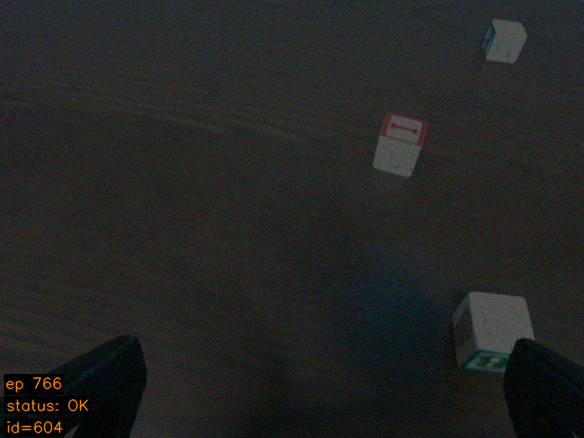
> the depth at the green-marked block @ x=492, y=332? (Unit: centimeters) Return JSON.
{"estimate_cm": 18.5}
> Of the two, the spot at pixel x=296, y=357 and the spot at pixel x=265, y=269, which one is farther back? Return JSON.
{"estimate": "spot at pixel x=265, y=269"}
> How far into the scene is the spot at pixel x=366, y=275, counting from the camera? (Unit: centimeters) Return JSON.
{"estimate_cm": 23.9}
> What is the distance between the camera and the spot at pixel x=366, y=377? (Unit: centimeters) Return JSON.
{"estimate_cm": 20.2}
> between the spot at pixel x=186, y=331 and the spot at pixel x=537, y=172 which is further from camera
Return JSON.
{"estimate": "spot at pixel x=537, y=172"}
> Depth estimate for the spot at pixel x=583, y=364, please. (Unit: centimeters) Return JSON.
{"estimate_cm": 20.5}
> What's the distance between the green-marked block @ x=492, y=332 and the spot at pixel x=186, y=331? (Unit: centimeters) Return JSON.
{"estimate_cm": 15.8}
